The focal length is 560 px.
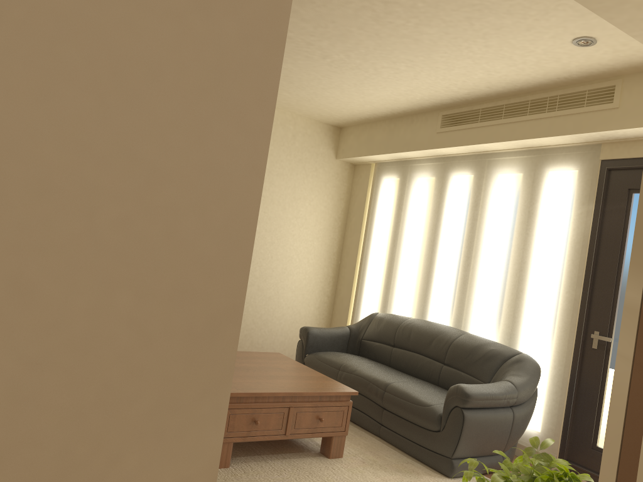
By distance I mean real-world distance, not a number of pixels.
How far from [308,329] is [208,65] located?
5.19 m

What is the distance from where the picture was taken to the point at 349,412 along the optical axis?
393 cm

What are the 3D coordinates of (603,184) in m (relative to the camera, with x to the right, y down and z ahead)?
(2.18, -0.44, 4.31)

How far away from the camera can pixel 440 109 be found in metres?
5.52

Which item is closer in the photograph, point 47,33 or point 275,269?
point 47,33

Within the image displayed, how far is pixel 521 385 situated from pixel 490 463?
609mm

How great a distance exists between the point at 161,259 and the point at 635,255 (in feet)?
3.45

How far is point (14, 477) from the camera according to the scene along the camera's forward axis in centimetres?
49

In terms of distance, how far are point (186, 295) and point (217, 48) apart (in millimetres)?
251

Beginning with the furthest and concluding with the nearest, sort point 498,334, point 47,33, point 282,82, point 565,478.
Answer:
point 282,82 > point 498,334 > point 565,478 > point 47,33

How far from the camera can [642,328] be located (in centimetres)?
116

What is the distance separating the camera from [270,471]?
351 cm

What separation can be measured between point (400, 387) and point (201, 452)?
13.2 feet

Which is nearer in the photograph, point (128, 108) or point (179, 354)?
point (128, 108)

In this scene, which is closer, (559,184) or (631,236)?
(631,236)

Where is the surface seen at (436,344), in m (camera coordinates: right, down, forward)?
(1.02, 0.92, 4.95)

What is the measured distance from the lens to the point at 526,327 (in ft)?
15.4

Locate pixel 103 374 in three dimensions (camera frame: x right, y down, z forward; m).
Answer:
(-0.20, 0.13, 0.52)

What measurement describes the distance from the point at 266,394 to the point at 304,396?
312mm

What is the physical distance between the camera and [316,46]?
435 cm

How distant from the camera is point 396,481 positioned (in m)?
3.66

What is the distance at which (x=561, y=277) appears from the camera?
14.7 ft

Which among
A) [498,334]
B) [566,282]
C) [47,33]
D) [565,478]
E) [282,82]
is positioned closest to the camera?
[47,33]
